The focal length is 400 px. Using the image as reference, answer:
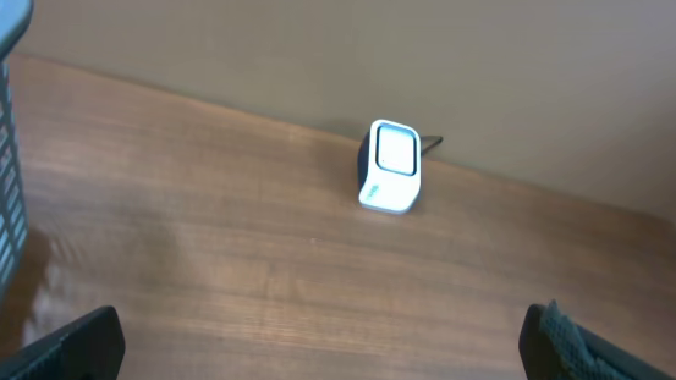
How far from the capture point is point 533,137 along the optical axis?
756mm

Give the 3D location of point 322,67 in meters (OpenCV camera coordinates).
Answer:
(-0.026, -0.196, 0.635)

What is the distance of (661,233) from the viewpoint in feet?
2.993

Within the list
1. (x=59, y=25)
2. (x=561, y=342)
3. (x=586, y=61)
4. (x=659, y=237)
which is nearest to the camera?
(x=561, y=342)

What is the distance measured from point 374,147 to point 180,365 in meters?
0.394

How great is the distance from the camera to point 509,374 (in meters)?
0.541

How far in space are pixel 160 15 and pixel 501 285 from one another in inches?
25.96

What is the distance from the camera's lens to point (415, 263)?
1.971 feet

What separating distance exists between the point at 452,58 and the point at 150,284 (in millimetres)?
537

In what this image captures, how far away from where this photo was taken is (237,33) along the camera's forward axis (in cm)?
58.7

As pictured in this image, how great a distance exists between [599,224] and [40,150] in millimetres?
1005

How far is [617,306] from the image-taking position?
70.5 centimetres

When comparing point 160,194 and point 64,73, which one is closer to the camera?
point 160,194

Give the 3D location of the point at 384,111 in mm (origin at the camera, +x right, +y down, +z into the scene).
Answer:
(82, -139, 707)

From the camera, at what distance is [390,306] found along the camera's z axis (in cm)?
54.0

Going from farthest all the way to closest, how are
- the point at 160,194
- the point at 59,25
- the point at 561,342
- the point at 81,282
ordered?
the point at 59,25, the point at 160,194, the point at 81,282, the point at 561,342

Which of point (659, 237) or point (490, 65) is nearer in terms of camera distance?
point (490, 65)

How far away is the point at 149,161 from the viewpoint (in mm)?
544

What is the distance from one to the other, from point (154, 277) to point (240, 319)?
0.110 metres

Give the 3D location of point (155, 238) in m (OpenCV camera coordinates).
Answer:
(-0.225, 0.060, 0.480)

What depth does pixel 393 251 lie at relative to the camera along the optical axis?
23.68 inches

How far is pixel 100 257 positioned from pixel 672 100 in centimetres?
91.7

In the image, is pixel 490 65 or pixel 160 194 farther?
pixel 490 65
